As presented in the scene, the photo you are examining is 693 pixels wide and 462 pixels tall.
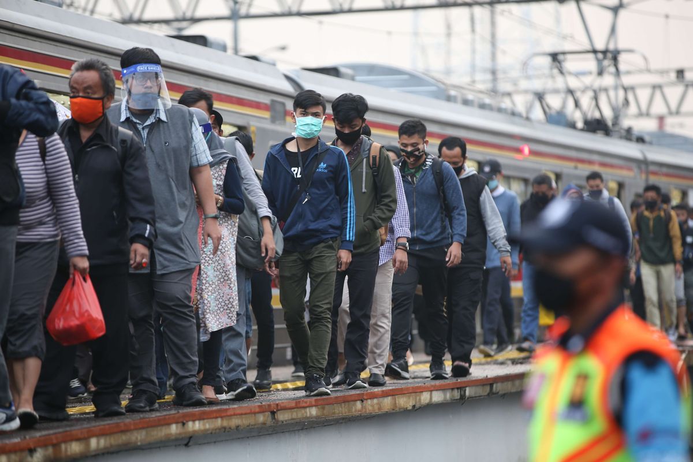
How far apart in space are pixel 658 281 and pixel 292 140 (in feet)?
45.9

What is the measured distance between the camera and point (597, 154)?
107ft

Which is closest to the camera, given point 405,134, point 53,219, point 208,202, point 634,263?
point 53,219

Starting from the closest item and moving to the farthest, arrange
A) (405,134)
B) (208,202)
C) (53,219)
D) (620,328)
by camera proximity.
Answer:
(620,328) → (53,219) → (208,202) → (405,134)

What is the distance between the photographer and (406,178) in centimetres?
1511

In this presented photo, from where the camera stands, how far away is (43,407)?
9.62m

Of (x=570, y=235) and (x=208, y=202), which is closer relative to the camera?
(x=570, y=235)

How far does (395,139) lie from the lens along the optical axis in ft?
73.8

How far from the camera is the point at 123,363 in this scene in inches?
393

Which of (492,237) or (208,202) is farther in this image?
(492,237)

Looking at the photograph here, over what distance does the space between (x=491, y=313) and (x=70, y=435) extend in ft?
41.7

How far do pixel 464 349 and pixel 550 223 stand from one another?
10.9 meters

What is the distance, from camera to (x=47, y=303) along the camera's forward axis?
381 inches

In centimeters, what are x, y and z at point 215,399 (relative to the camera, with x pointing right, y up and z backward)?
(-69, -88, -1134)

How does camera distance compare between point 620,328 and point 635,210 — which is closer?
point 620,328

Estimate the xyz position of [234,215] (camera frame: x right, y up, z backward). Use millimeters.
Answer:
(-631, 86, -12227)

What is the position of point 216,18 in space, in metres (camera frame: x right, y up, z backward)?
(-2.21, 3.61, -36.81)

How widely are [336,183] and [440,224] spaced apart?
259 centimetres

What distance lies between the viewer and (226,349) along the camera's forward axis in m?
12.6

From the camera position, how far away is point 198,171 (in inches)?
433

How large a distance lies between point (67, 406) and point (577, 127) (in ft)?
79.9

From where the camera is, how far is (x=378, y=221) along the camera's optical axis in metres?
13.2

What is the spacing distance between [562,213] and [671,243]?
21.6m
